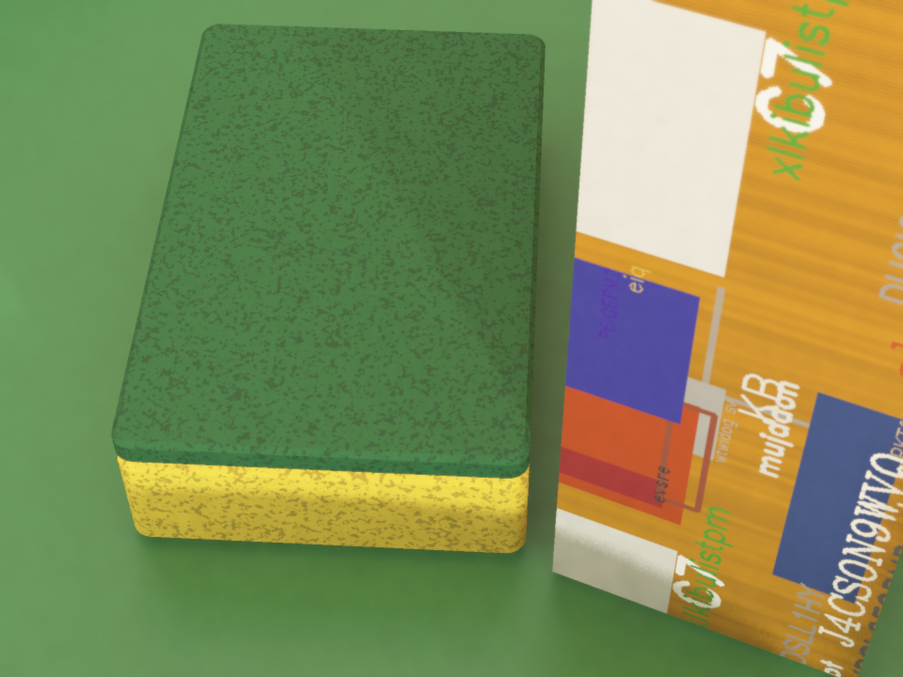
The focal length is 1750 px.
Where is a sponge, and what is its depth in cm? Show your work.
Pixel: (342, 294)
Edges: (146, 279), (535, 294)
Span in the image = √((535 - 146)² + (294 - 279)²) = 389 px
Real span ≈ 7.3 cm
Distance from the camera = focal length × real span / span in the image = 1750 × 7.3 / 389 = 32.8 cm
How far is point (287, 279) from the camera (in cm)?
32.8
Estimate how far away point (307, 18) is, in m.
0.424
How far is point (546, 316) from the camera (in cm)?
36.3
